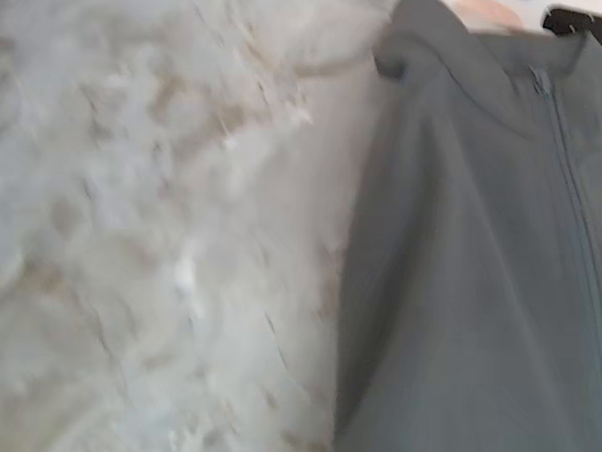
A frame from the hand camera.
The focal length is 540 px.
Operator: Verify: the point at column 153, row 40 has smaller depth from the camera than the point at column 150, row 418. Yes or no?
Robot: no
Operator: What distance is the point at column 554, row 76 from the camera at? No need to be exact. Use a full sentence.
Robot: The distance from the camera to the point at column 554, row 76 is 32cm.
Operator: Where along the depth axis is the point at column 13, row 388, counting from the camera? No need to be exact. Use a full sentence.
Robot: The point at column 13, row 388 is at a depth of 26cm.
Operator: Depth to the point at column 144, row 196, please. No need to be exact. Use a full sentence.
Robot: Judging by eye, the point at column 144, row 196 is 30cm from the camera.
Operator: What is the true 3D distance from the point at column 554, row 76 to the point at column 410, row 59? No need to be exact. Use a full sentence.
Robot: In the real scene, the point at column 554, row 76 and the point at column 410, row 59 are separated by 10cm, point to point.
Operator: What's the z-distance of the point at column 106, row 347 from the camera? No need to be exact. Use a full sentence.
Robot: From the viewpoint of this photo, the point at column 106, row 347 is 27cm away.
